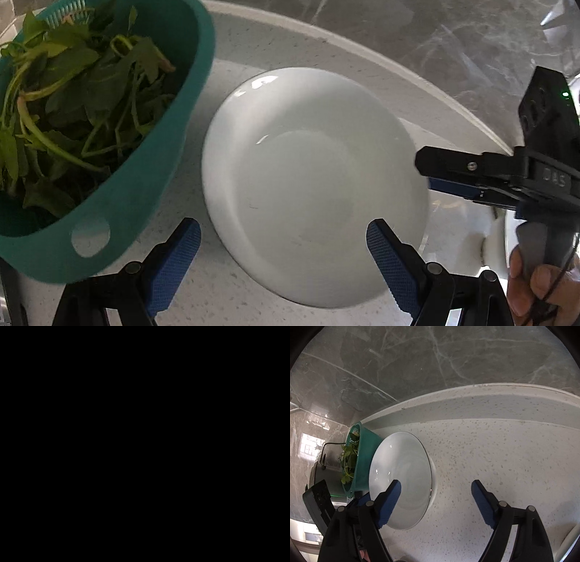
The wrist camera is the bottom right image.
Let me know the depth of the speckled white counter at pixel (507, 462). Use m.
0.117
Estimate the camera's range to the raised ledge at pixel (471, 404). Use m.
0.127
Estimate the distance from the camera to the teal colander at pixel (362, 453). Use m.
0.194
Distance of the point at (472, 511) from the lens, in m?
0.125
From this vantage point, how far off is the point at (428, 428), in m?
0.201
Do you think the point at (488, 520) or the point at (470, 517) is closer to the camera?
point at (488, 520)
How far does the camera sit from the point at (525, 477), in m?
0.101
Work out how far the point at (460, 533) is from the camera's viewpoint. Use m.
0.121
